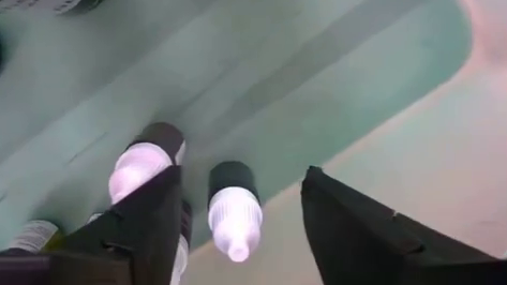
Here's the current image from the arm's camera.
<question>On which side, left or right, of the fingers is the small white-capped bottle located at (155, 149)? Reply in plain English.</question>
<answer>The small white-capped bottle located at (155, 149) is positioned to the gripper's left.</answer>
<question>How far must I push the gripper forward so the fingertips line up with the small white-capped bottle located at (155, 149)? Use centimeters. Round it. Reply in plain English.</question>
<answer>Depth-wise, along the approach, the small white-capped bottle located at (155, 149) lies in front of the fingers by 1 centimeter.</answer>
